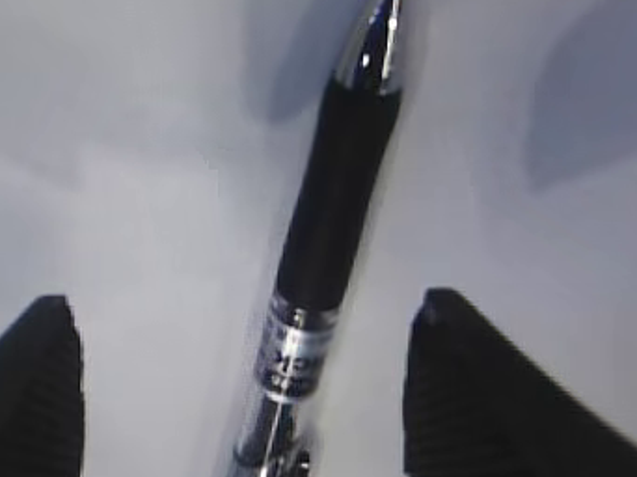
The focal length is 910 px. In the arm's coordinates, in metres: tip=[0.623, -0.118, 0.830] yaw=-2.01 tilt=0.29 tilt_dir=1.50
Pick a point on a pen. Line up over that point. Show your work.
Pen: at (321, 295)
Spot straight below the gripper: (287, 181)
Offset right in the image ~ 0.008 m
Offset up in the image ~ -0.013 m
Image right, in the arm's axes = (cos(yaw), sin(yaw)) = (cos(-2.01), sin(-2.01)) = (-0.425, -0.905)
Image up, in the arm's axes = (-sin(yaw), cos(yaw)) = (0.905, -0.425)
Move = offset right * image right + offset up * image up = 0.008 * (-0.425, -0.905) + (-0.013) * (0.905, -0.425) = (-0.015, -0.002) m
Target = tip + move = (0.623, -0.118) + (-0.015, -0.002) = (0.608, -0.120) m
Length of the move = sqrt((-0.015)**2 + (-0.002)**2) = 0.015 m
Lined up to begin with (within 0.02 m)? 0.015 < 0.02, so yes
